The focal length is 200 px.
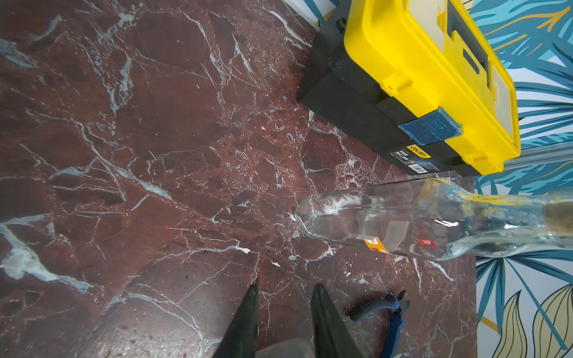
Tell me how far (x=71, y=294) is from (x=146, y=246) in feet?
0.216

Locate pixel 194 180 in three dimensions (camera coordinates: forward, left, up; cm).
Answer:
(25.1, 11.5, -0.2)

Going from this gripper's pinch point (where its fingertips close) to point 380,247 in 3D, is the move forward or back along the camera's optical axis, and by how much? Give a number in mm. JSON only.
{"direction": "forward", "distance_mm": 103}

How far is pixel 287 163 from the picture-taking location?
0.321 metres

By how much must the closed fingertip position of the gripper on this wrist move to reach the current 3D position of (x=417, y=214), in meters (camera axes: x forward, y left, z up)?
(0.070, -0.109, 0.022)

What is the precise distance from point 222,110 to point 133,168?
0.127 meters

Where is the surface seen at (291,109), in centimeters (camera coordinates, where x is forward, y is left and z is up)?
(33.8, -1.0, 10.8)

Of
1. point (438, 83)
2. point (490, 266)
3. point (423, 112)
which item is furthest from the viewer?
point (490, 266)

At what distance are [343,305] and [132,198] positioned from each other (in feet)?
1.109

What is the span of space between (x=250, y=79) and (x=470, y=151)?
35.8cm

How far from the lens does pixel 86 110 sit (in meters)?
0.210

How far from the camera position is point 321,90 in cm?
29.5

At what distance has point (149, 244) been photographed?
22.1 centimetres

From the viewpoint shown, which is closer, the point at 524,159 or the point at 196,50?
the point at 196,50

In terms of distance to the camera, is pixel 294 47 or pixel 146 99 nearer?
pixel 146 99

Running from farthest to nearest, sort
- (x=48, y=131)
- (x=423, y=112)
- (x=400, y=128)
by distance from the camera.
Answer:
(x=400, y=128) → (x=423, y=112) → (x=48, y=131)

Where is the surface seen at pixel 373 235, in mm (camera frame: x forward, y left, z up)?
(198, -86, -53)

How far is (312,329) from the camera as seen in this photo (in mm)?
285

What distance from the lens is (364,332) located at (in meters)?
0.350

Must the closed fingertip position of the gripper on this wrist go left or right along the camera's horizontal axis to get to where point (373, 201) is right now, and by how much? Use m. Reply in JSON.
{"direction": "right", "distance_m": 0.088}

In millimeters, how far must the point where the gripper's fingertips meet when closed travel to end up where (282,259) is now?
208

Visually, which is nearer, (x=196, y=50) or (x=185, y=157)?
(x=185, y=157)

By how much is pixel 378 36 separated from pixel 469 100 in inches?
5.88

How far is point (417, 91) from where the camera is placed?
0.242 meters

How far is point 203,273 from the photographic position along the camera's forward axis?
0.795 feet

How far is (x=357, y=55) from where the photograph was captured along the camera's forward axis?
0.720 ft

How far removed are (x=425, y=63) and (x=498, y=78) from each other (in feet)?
0.721
